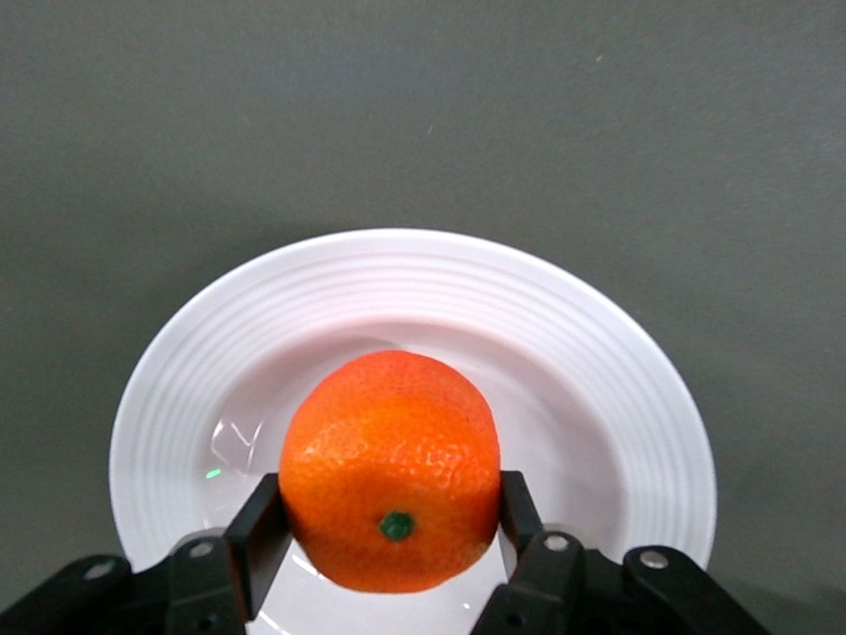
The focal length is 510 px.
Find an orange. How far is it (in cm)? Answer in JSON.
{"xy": [389, 462], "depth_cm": 12.6}
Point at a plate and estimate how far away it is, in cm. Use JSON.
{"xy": [600, 426], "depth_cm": 18.3}
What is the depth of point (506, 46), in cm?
16.9
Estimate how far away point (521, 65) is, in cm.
17.0
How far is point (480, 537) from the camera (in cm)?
13.7
